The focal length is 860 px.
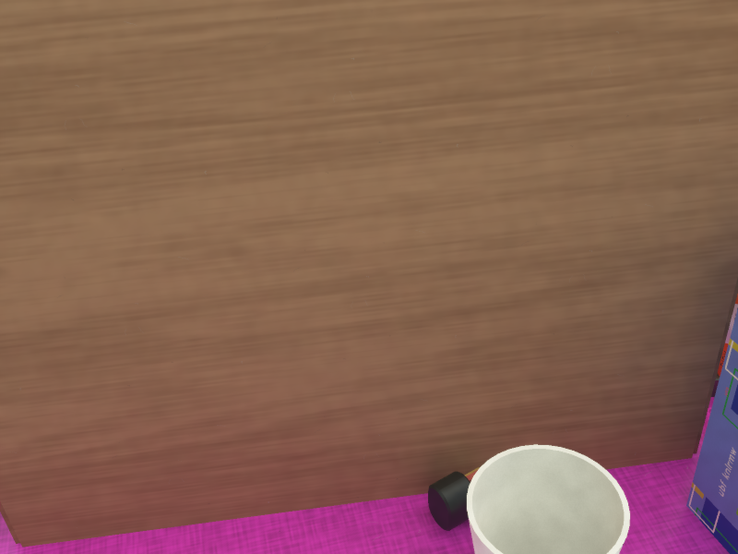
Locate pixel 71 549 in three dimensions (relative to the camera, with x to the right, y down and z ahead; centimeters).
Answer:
(-19.9, 18.2, 57.4)

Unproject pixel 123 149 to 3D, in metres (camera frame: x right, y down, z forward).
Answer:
(-0.119, -0.062, 0.416)

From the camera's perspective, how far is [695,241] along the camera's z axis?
49.2cm

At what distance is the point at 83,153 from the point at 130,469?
0.225 m

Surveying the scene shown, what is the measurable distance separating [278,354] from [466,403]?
12.8 centimetres

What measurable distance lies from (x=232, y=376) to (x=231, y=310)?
1.95 inches

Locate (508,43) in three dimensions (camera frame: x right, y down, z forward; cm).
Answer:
(6.6, -11.1, 40.8)

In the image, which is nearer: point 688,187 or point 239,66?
point 239,66

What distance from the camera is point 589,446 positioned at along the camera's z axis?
58.7 cm

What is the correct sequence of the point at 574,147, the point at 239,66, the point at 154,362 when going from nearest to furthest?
the point at 239,66 < the point at 574,147 < the point at 154,362

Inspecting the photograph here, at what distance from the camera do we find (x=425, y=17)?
395 mm

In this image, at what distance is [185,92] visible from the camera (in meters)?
0.403

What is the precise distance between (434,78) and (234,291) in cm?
16.0

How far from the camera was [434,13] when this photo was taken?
395 millimetres

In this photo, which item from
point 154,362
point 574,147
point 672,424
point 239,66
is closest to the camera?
point 239,66

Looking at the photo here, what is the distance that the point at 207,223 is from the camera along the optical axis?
446 mm

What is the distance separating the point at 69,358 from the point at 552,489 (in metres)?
0.289

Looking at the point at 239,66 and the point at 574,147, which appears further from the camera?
the point at 574,147

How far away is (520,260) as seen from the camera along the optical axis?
48.5 cm

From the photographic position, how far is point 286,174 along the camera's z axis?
0.435 meters

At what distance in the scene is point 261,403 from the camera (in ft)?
1.726
